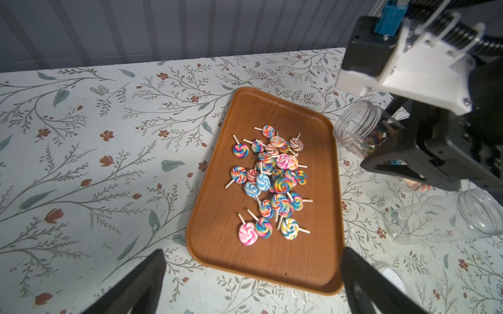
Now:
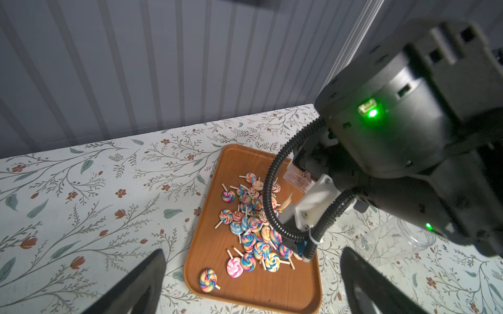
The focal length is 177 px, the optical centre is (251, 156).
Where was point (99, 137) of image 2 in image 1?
[77, 61]
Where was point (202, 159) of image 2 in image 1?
[208, 103]
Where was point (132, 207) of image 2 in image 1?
[122, 154]
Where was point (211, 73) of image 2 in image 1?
out of view
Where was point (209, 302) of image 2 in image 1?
[216, 272]
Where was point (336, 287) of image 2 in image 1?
hidden
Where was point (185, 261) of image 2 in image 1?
[187, 224]
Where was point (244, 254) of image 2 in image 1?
[260, 218]
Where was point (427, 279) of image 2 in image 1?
[460, 260]
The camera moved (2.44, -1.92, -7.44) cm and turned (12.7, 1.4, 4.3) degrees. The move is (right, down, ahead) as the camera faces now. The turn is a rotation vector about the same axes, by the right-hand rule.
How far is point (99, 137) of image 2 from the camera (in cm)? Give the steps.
Match in image 1: (77, 61)
Lens distortion: small, but non-square pixels can throw off triangulation
Depth by eye ≈ 38.9 cm
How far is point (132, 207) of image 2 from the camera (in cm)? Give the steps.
Match in image 1: (122, 154)
Lens distortion: small
With the camera's turn undone = (122, 154) rotated by (-12.7, -1.4, -4.3) degrees = (113, 205)
Parallax in x = 113 - 132 = -19 px
Pixels from centre = 113 - 251 = -138 px
Depth = (focal length × move right - pixels from centre × move ahead) / parallax = (177 × 2.44 - (-138) × (-7.44)) / (-19) = (431.88 - 1026.72) / (-19) = -594.84 / (-19) = 31.3 cm
